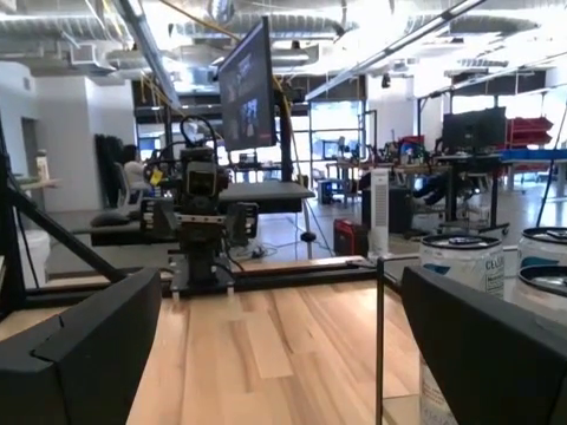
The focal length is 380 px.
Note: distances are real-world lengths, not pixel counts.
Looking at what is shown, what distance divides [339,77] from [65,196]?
13.507 ft

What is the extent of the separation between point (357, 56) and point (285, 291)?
5.219m

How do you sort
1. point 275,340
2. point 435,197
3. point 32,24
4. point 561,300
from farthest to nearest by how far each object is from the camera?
point 435,197
point 32,24
point 275,340
point 561,300

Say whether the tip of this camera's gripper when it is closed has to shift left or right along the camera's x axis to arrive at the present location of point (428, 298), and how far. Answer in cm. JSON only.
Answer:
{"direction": "right", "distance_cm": 3.4}

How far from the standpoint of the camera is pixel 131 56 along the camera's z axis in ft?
15.772

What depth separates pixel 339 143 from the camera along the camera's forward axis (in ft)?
17.422

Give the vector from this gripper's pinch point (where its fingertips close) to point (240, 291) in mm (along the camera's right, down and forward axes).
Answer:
(-91, 142, 671)

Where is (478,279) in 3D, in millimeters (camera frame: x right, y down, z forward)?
(134, 46, 275)

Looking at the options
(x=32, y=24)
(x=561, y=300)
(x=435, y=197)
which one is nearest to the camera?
(x=561, y=300)

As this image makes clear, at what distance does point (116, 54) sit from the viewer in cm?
476.2

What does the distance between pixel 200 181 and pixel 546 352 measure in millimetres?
563

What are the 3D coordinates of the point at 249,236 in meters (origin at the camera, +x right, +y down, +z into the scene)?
(-0.055, 0.039, 0.611)

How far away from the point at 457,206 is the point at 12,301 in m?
4.858

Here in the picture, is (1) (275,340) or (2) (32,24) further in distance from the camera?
(2) (32,24)

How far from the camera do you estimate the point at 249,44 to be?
121.3 centimetres

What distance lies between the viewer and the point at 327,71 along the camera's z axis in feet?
17.595

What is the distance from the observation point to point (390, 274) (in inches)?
13.35

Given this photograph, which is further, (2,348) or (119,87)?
(119,87)

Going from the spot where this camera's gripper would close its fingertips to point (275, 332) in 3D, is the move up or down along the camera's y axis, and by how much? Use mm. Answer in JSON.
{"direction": "down", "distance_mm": 168}

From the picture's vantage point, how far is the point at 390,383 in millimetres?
467

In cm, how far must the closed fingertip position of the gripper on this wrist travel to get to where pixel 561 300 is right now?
15.7

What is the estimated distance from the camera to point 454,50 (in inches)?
205.52

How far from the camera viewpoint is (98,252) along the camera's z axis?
113.4 cm

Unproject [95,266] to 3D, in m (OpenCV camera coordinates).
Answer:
(-0.359, 0.102, 0.696)

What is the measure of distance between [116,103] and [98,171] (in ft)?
3.217

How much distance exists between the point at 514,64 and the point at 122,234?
571.4 centimetres
